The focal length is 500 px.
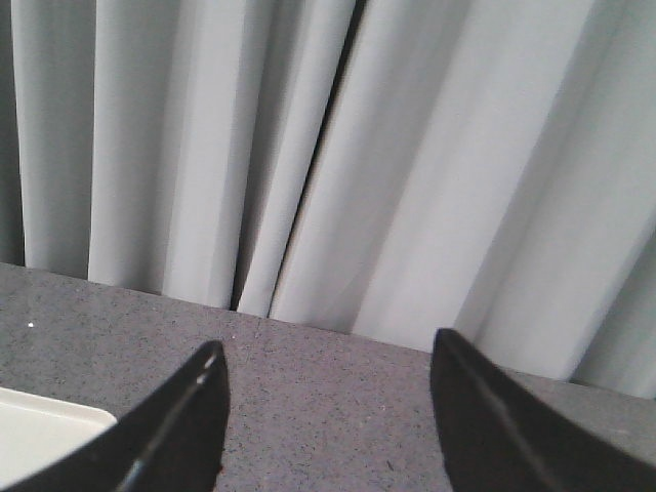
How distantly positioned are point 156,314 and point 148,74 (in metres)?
0.282

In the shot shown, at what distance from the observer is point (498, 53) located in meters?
0.526

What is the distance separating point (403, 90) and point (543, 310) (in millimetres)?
342

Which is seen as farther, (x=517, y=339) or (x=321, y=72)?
(x=517, y=339)

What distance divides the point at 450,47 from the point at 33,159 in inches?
19.29

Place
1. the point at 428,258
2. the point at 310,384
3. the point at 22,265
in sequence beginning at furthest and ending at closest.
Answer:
the point at 22,265
the point at 428,258
the point at 310,384

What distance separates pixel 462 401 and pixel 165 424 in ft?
0.169

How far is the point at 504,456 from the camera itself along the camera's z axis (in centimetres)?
7.4

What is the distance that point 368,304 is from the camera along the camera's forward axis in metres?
0.698

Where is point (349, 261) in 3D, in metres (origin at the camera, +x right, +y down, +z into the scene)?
(0.031, 0.035, 0.646)

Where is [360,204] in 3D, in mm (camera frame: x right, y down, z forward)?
(42, -36, 603)

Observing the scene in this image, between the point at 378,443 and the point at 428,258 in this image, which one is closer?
the point at 378,443

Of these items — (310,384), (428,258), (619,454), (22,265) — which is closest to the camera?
(619,454)

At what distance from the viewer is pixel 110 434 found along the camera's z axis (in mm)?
77

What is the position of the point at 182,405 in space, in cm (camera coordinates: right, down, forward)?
(-2.4, 2.9, 8.5)

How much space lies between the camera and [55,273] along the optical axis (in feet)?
2.234

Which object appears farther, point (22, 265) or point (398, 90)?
point (22, 265)

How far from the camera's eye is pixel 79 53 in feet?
1.851

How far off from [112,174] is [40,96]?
111 mm

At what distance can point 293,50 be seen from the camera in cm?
52.9

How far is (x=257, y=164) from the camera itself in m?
0.594

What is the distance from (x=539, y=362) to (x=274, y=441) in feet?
1.281

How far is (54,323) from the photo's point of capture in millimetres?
575
